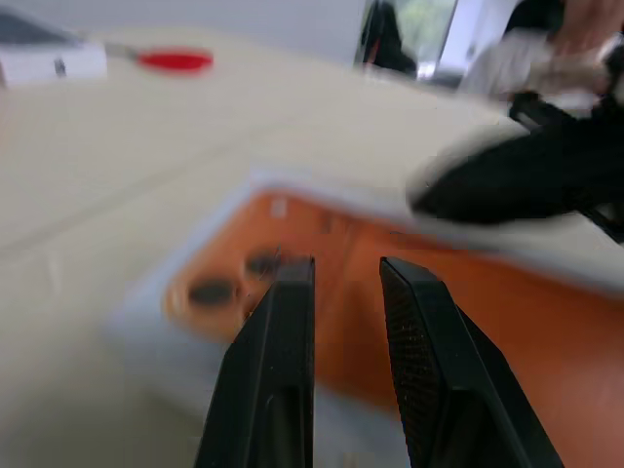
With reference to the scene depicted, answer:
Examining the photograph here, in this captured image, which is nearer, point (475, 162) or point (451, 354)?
point (451, 354)

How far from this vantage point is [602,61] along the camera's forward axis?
0.137 meters

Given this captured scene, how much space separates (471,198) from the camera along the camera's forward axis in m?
0.120

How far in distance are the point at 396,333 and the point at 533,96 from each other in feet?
0.404

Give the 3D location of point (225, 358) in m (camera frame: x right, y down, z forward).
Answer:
(-0.015, 0.020, 0.065)

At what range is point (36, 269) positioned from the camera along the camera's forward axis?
16.3cm

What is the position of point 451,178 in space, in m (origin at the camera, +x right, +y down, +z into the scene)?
(0.044, -0.019, 0.125)

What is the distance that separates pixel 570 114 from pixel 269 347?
130 mm

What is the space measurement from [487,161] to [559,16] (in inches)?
43.72

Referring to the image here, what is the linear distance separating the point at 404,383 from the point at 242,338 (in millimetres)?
34

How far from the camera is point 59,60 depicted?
0.359 metres

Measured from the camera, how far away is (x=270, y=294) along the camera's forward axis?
0.246ft

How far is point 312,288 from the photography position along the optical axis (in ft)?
0.257

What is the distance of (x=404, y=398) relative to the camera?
0.250ft

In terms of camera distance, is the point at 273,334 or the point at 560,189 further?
the point at 560,189

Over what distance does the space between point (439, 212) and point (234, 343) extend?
8.3 cm

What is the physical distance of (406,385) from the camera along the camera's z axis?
0.075 metres

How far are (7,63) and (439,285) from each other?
1.364 feet

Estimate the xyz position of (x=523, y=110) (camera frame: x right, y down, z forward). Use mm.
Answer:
(82, -50, 150)

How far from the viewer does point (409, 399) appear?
2.86 inches
